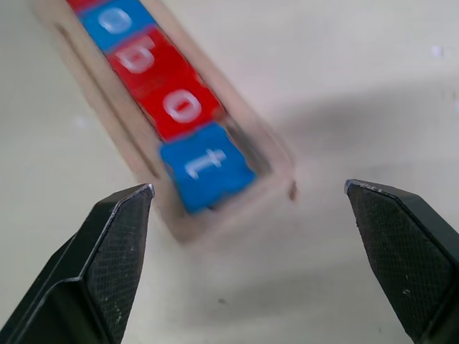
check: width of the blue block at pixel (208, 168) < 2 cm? no
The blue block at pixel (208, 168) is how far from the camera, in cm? Somewhere near 12.3 cm.
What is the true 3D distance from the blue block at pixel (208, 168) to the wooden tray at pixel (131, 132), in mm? The distance is about 43 mm.
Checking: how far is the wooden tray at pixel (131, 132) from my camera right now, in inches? I'd say 5.3 in.
